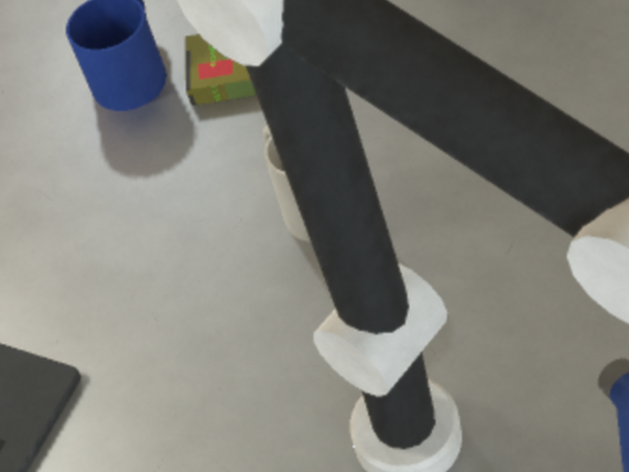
1. whether the point at (547, 335) is farther from the viewer than the box @ (213, 74)
(yes/no)
No.
2. how far past the point at (280, 51) is the point at (406, 433), depth-wise
Report lengths in meters.
0.33
3. What is the distance between the box @ (213, 74) and the mug @ (124, 64), measured point to point, in meters?
0.09
4. Who is nearer to the camera, the mug @ (124, 64) or the point at (342, 256)?
point at (342, 256)
5. Distance from the point at (342, 256) to the point at (406, 433), in meters?
0.24
6. Looking at this photo, what's the depth of the point at (367, 303), in meters?
1.01
